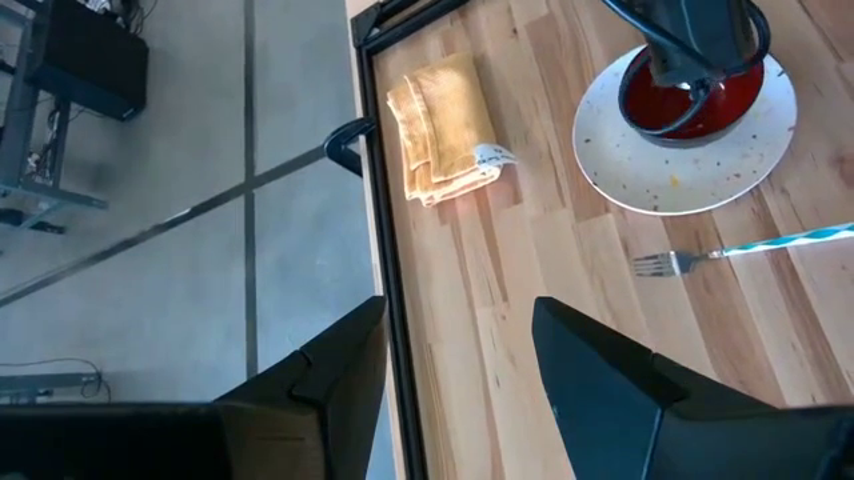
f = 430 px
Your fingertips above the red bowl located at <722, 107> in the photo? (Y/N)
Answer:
N.
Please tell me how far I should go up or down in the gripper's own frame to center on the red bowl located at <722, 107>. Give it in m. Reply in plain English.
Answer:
Aligning the fingers with the red bowl located at <722, 107>, as seen in the wrist camera, takes a vertical move of 0.039 m up.
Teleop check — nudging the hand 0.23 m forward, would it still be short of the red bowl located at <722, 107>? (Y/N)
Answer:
Y
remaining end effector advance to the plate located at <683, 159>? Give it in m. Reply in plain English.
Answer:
For the fingertips to be even with the plate located at <683, 159>, the arm must advance 0.354 m.
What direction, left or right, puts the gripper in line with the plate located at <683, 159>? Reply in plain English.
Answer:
Horizontally, the plate located at <683, 159> is offset from the gripper to the right.
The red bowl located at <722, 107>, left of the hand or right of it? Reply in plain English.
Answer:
The lateral correction needed for the red bowl located at <722, 107> is to the right.
